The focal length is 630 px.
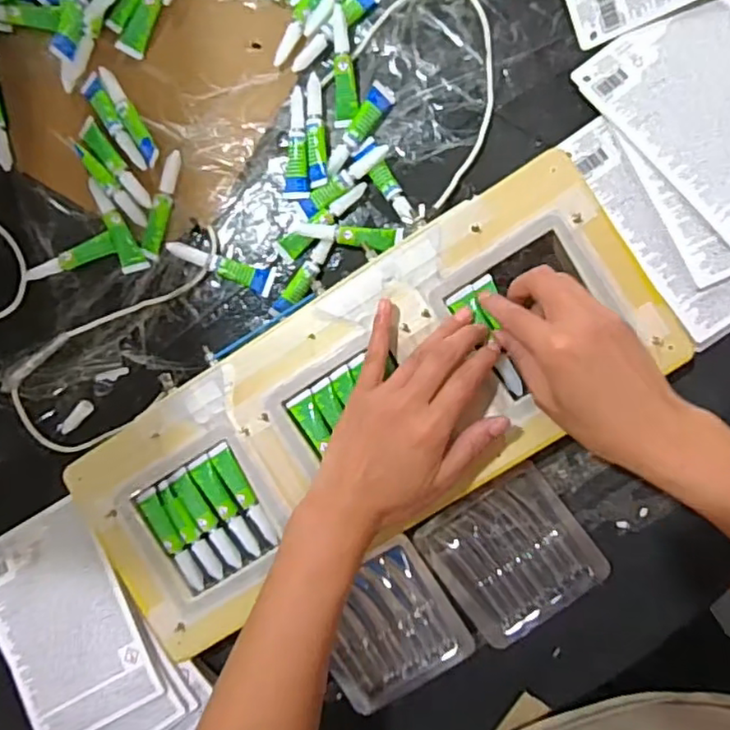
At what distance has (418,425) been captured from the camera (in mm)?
384

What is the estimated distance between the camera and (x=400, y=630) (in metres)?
0.473

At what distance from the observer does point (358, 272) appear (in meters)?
0.447

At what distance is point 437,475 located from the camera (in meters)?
0.392

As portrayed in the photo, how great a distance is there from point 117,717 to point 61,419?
23.3cm

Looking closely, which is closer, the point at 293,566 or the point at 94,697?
the point at 293,566

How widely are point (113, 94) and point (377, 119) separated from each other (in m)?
0.202

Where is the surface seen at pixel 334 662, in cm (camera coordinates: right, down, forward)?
(-2.3, 22.3, 47.5)

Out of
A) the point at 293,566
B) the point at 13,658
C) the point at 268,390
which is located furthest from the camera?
the point at 13,658

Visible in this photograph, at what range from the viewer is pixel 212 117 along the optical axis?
0.482 m

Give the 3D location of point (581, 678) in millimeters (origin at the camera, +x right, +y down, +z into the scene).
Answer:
(162, 234, 473)

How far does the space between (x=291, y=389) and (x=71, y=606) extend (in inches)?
9.89

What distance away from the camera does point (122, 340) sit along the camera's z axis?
500 millimetres

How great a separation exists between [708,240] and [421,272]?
0.629 ft

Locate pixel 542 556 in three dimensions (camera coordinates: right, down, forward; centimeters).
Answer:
(13.0, 14.0, 46.2)

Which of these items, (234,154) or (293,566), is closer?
(293,566)

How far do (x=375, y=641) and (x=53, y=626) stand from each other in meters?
0.254

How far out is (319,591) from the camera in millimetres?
376

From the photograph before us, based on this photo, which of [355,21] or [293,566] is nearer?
[293,566]

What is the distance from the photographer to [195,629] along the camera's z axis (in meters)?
0.465

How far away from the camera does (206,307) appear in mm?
494

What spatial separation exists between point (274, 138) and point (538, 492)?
330mm

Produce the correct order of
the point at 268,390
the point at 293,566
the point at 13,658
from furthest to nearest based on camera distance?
the point at 13,658, the point at 268,390, the point at 293,566
